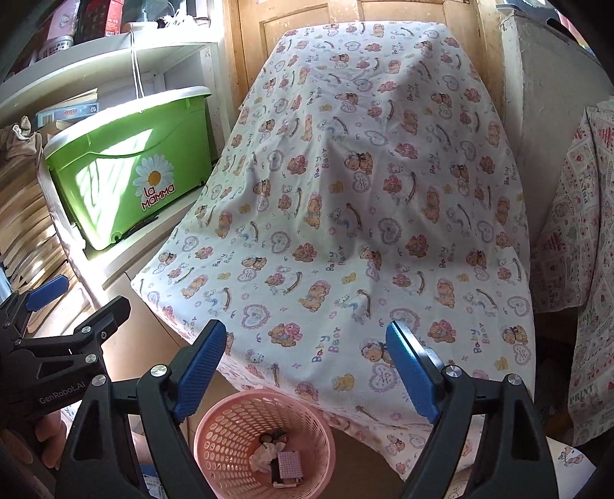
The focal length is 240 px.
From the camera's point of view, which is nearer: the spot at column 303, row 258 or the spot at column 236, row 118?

the spot at column 303, row 258

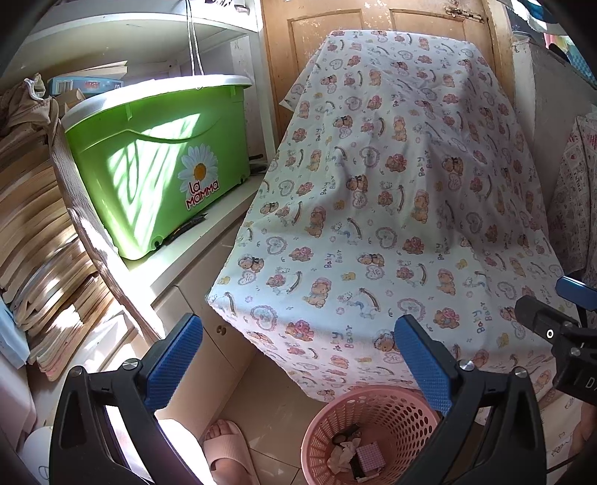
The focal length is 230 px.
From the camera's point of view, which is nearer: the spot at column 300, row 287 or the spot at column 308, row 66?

the spot at column 300, row 287

